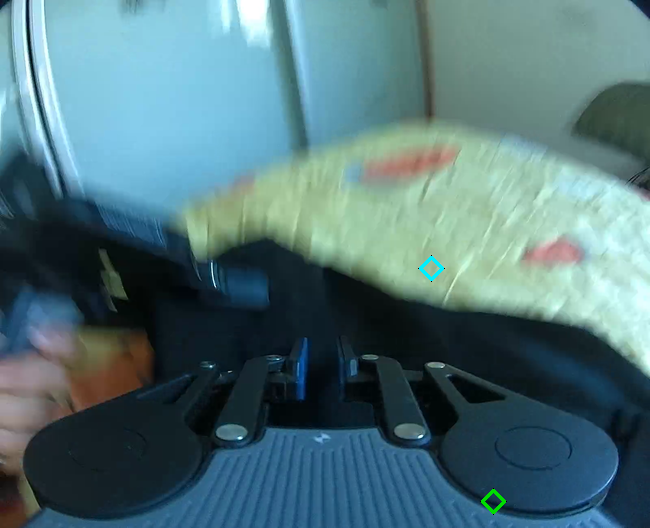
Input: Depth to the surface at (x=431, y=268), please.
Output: It's roughly 25.8 cm from the lens.
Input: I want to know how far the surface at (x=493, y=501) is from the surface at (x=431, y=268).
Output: Straight line: 23.8 cm.
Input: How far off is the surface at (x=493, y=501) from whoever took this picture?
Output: It's roughly 3.4 cm from the lens.
